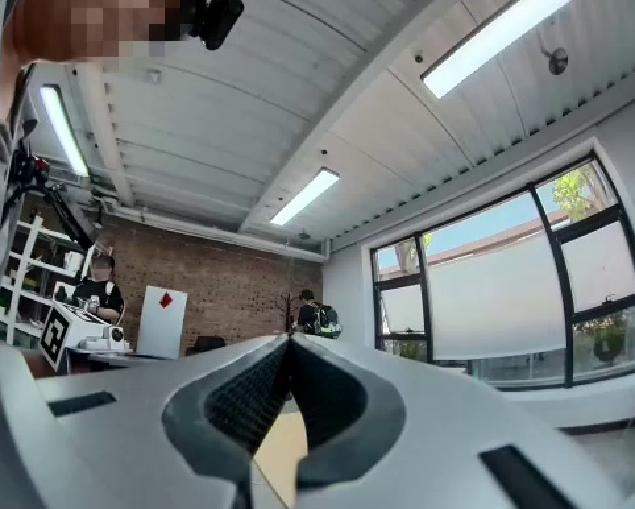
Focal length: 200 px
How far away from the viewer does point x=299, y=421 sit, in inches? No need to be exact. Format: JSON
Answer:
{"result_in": 37}
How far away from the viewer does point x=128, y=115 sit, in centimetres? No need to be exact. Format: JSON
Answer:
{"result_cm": 111}
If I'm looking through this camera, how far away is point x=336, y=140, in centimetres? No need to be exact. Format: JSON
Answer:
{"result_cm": 173}
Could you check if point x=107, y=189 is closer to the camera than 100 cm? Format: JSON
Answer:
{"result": false}
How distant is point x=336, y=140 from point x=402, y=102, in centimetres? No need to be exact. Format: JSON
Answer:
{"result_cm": 68}
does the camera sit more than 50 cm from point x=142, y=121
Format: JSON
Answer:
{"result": true}
